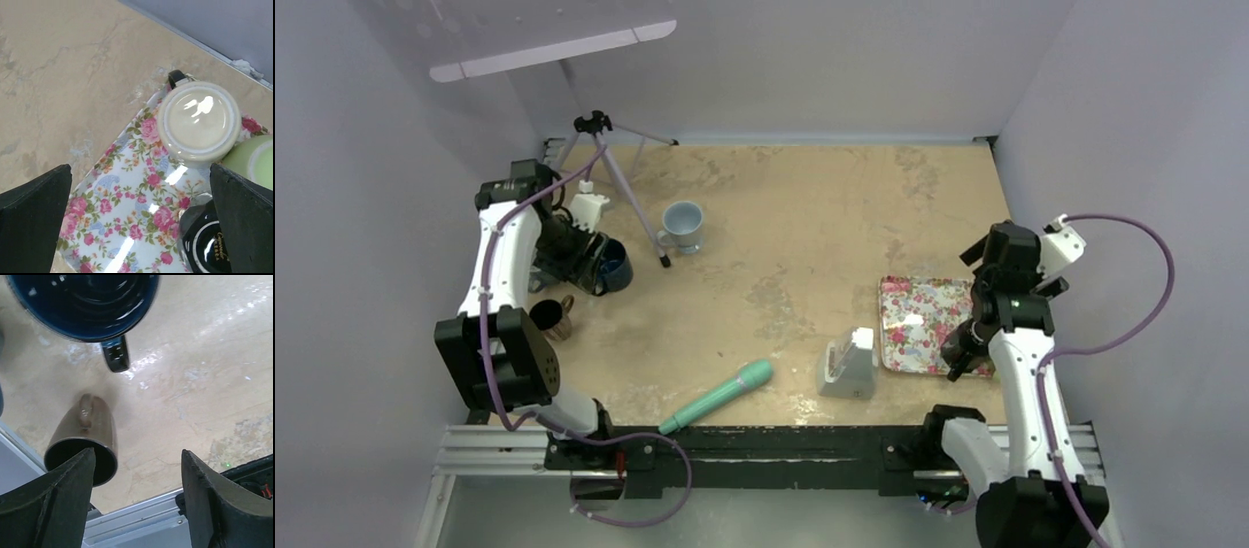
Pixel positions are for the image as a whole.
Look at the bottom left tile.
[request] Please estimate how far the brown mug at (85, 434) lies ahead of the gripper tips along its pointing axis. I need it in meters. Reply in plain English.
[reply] Along the gripper's pointing direction, the brown mug at (85, 434) lies ahead of the fingertips by 0.045 meters.
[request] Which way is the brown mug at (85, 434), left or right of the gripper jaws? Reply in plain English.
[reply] The side of the gripper that the brown mug at (85, 434) is on is the left.
